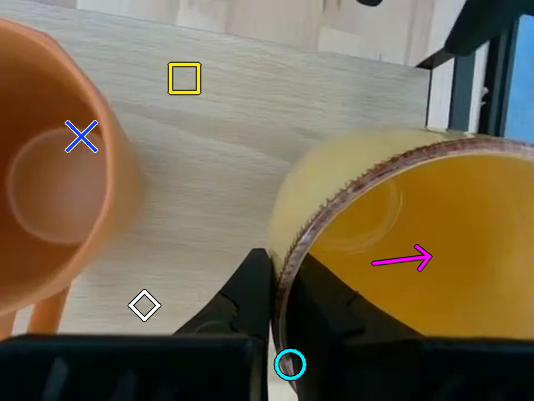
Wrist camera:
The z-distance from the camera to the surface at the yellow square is 20.5 centimeters.
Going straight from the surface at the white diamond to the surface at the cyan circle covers 13.3 centimeters.
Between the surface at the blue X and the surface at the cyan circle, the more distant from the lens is the surface at the blue X.
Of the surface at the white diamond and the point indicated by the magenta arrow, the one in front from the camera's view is the point indicated by the magenta arrow.
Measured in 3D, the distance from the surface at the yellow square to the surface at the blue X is 6.7 centimeters.
